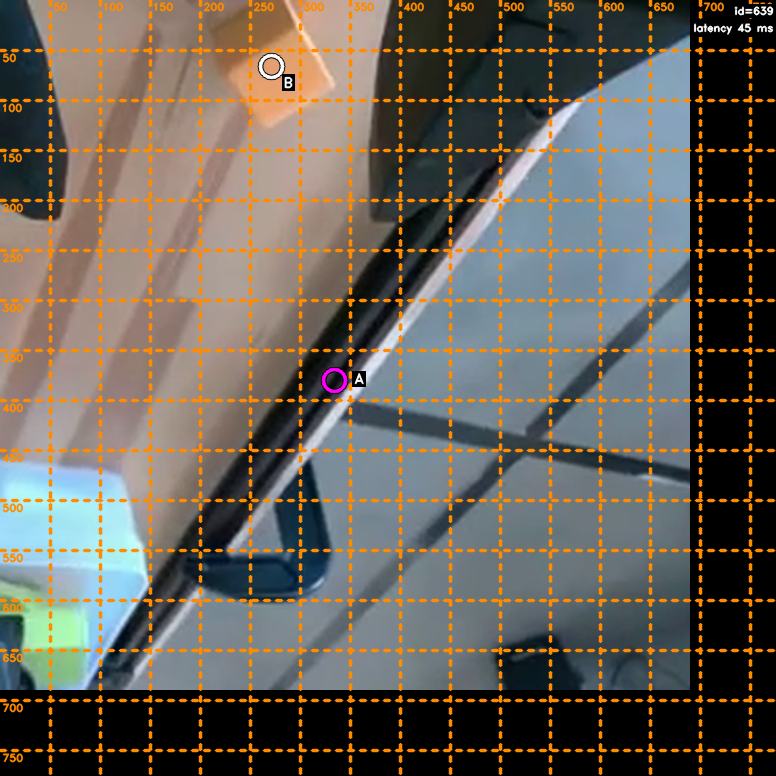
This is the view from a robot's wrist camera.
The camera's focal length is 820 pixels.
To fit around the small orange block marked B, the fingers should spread 1.3 in.
